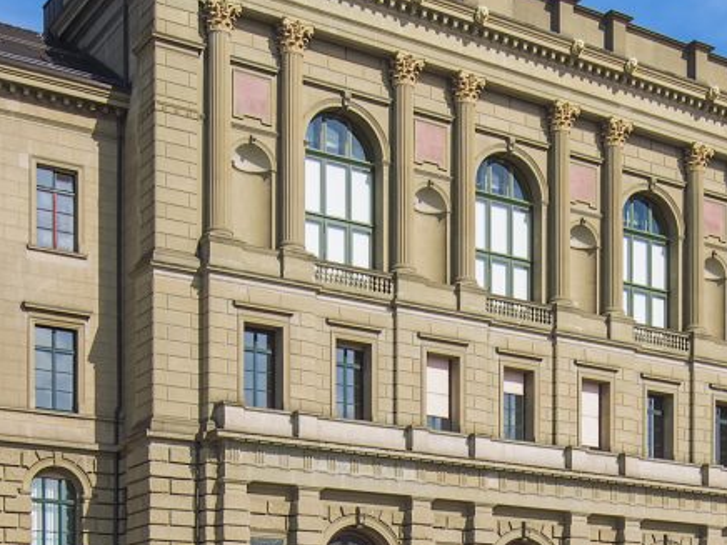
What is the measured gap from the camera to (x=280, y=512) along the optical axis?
161ft

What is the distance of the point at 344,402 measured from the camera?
51.3 metres

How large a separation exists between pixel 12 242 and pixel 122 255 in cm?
316

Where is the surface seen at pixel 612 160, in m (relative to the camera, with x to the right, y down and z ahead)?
(7.58, -3.40, 57.14)

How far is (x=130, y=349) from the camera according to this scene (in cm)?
4932

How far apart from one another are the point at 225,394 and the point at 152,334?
94.7 inches

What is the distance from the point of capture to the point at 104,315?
163 ft

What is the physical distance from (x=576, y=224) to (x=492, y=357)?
5468 mm

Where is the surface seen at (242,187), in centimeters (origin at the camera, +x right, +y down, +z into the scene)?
(-315, -224, 5012)

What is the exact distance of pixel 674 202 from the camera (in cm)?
5899

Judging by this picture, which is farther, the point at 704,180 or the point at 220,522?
the point at 704,180

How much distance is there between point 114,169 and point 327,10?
7.16 m

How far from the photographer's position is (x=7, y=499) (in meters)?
47.1

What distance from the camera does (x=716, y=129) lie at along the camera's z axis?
6004 cm

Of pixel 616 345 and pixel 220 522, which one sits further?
pixel 616 345

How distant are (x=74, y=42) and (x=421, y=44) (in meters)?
10.2

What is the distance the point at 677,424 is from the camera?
5775 centimetres

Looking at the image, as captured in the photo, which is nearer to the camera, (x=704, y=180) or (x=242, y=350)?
(x=242, y=350)

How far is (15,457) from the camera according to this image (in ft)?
156

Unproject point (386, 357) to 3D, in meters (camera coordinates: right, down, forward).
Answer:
(0.62, 2.31, 51.70)

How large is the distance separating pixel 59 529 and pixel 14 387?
377cm
